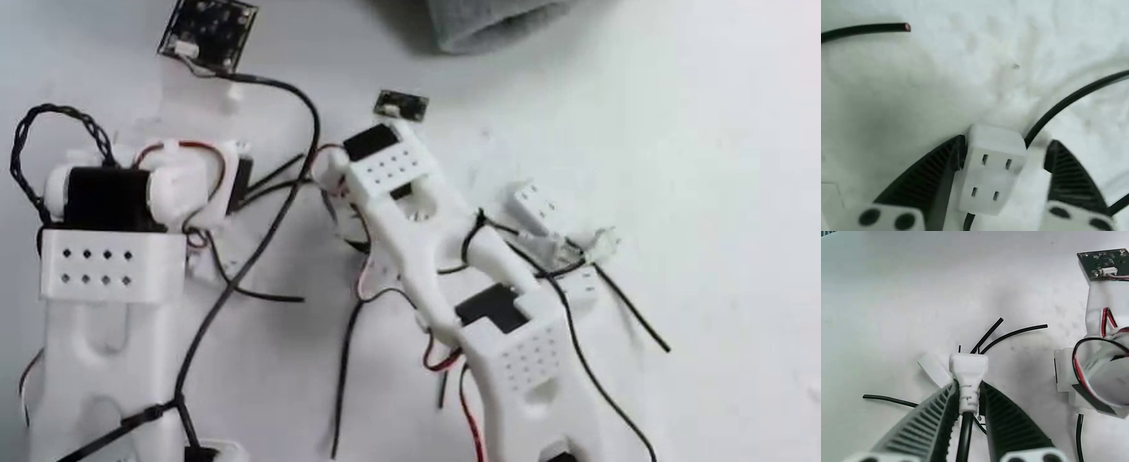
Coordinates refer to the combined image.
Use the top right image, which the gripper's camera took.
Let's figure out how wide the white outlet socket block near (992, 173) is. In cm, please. 3.2
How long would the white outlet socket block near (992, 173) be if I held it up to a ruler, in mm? 57
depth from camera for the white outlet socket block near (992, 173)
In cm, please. 12.6
